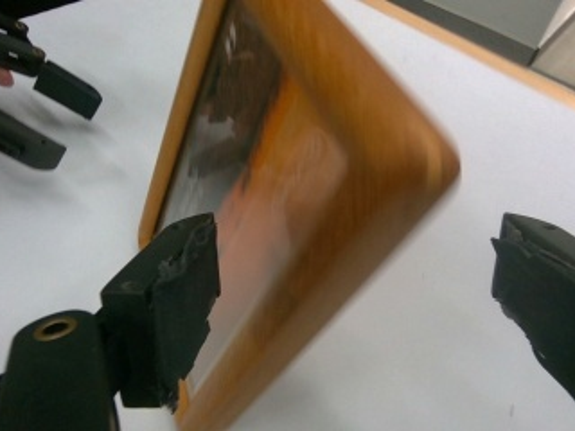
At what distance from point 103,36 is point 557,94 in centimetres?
43.6

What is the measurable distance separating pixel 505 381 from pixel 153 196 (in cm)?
21.2

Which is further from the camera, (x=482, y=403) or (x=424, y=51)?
(x=424, y=51)

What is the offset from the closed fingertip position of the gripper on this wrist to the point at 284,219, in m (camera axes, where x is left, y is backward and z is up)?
(0.020, -0.004, 0.007)

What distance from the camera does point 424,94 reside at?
0.341m

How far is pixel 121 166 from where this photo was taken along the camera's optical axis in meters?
0.288

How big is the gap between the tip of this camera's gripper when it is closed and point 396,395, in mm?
121

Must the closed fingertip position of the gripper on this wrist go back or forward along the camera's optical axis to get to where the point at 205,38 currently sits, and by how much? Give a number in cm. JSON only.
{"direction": "forward", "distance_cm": 4.7}

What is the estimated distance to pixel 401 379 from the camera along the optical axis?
0.196 meters

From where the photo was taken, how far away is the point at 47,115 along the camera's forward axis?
314mm

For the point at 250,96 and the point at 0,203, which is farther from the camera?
the point at 0,203

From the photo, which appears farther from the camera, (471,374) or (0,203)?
(0,203)

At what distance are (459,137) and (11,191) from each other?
0.327m

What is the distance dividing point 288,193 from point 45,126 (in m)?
0.271

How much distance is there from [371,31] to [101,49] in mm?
260

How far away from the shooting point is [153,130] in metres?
0.309

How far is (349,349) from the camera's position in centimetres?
20.5

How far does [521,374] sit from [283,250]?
0.166m

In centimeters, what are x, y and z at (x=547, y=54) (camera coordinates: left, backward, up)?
(-115.1, -162.4, 71.5)

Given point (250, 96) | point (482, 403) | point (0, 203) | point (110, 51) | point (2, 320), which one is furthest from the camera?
point (110, 51)

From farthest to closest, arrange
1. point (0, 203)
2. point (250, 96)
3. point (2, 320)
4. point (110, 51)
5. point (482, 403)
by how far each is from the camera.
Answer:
1. point (110, 51)
2. point (0, 203)
3. point (2, 320)
4. point (482, 403)
5. point (250, 96)

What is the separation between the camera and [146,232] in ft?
0.752

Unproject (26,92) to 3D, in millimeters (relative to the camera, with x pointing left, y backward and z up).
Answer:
(206, -327, 98)

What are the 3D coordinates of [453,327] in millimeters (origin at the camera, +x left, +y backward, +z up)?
(-93, -211, -63)

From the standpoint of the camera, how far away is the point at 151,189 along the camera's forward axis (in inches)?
8.65

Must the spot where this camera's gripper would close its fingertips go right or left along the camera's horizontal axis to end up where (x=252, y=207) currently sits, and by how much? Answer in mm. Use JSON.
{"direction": "left", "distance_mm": 31}

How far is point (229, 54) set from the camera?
146mm
